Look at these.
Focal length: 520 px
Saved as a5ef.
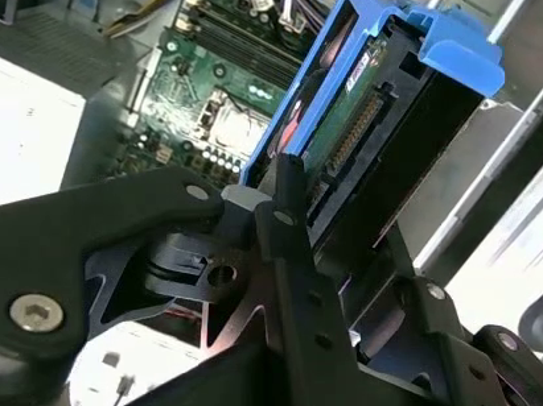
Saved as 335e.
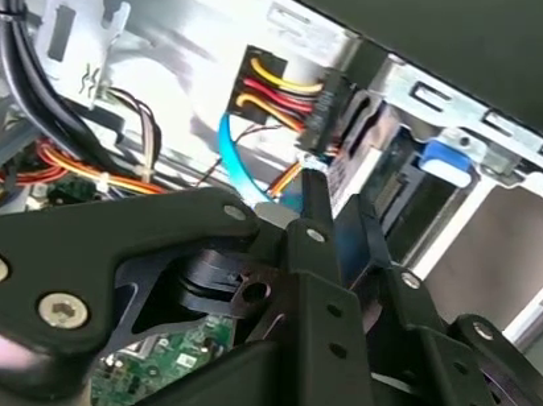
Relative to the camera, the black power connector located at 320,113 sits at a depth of 14.8 cm.
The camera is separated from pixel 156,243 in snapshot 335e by 9.3 cm.
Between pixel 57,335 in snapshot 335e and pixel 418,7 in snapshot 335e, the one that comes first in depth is pixel 57,335 in snapshot 335e.
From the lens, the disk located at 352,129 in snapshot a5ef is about 13.5 cm away.
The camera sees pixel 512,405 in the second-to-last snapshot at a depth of 10.2 cm.
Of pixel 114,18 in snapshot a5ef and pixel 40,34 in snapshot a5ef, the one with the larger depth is pixel 114,18 in snapshot a5ef.
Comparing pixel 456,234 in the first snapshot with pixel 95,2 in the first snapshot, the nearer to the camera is pixel 456,234 in the first snapshot.
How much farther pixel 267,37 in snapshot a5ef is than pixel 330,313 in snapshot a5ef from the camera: 33.4 cm.
